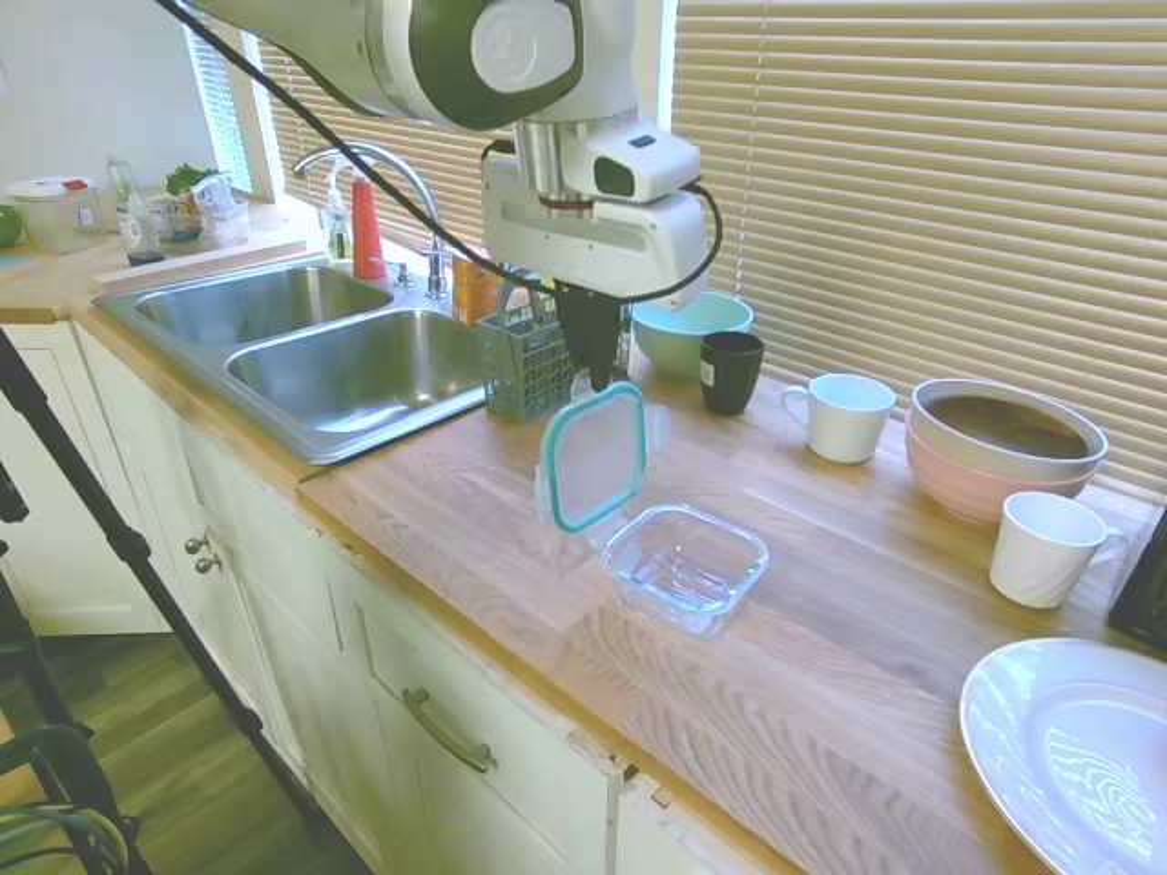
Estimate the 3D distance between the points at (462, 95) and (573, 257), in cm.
16.9
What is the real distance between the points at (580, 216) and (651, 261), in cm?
6.8
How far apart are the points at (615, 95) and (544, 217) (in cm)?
11.1
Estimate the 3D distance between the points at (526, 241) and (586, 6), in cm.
18.1
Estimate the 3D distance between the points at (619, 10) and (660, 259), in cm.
15.0
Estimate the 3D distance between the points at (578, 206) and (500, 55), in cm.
13.1
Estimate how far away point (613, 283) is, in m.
0.523
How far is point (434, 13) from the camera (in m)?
0.363
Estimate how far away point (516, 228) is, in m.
0.565
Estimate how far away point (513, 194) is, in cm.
54.9
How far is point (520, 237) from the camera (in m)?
0.567
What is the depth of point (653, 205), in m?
0.460
